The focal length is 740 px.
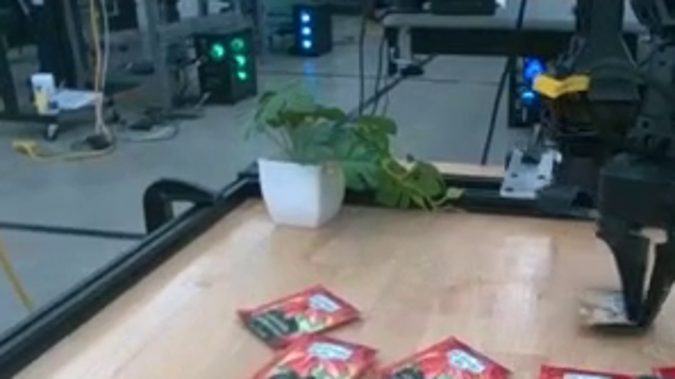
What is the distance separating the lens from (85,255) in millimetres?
3085

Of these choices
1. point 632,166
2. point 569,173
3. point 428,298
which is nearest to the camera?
point 632,166

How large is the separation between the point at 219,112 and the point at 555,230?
15.941 feet

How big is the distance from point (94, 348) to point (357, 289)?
7.97 inches

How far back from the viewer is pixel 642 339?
20.03 inches

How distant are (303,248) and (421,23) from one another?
74.5cm

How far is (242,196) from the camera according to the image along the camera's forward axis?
83.2 cm

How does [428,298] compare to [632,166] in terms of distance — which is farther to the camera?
[428,298]

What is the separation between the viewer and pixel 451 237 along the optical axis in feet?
2.35

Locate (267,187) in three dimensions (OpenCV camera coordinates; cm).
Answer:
(-6.6, 0.0, 76.1)

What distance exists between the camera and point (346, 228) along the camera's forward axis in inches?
29.72

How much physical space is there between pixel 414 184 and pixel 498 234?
0.357 ft

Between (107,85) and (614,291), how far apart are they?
16.902 feet

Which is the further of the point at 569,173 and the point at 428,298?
the point at 569,173

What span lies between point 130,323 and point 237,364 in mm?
112

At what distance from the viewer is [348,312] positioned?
0.57 meters

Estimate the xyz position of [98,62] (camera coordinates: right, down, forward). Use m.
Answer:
(-1.442, -0.770, 5.037)

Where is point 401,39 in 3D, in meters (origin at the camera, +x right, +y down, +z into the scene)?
(0.122, -0.271, 1.381)

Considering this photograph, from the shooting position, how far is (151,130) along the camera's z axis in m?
4.99

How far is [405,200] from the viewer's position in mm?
791

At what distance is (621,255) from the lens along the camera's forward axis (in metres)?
0.52

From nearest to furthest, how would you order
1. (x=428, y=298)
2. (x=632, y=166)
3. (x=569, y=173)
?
(x=632, y=166), (x=428, y=298), (x=569, y=173)
